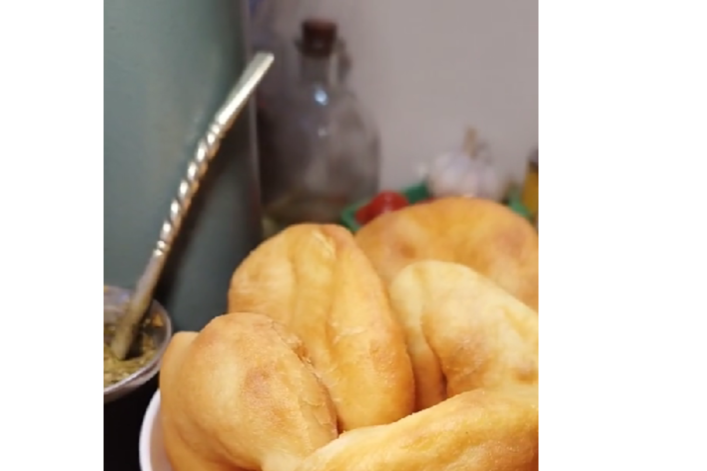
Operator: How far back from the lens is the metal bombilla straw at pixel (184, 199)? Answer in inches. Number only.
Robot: 21
